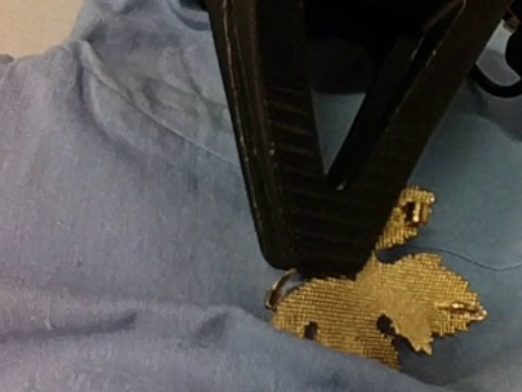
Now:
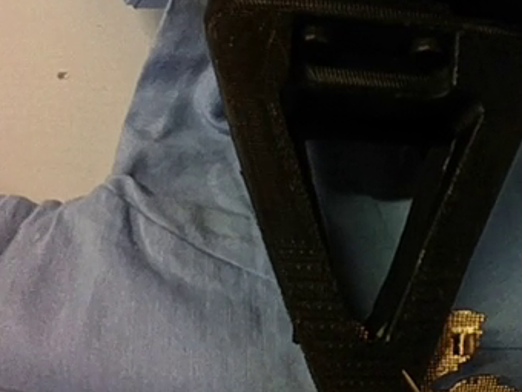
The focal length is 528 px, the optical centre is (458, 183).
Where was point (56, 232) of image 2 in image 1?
[6, 85]
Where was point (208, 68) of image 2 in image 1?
out of view
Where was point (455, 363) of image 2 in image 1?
moved
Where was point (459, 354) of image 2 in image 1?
moved
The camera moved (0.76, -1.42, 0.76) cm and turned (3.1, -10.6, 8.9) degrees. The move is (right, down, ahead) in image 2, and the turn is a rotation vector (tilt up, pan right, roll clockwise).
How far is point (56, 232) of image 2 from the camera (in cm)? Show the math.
Match in image 1: (6, 85)
Lens distortion: too large to triangulate
Depth ≈ 9.9 cm
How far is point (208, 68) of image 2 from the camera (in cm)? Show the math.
Match in image 1: out of view, so can't triangulate
Depth ≈ 13.9 cm
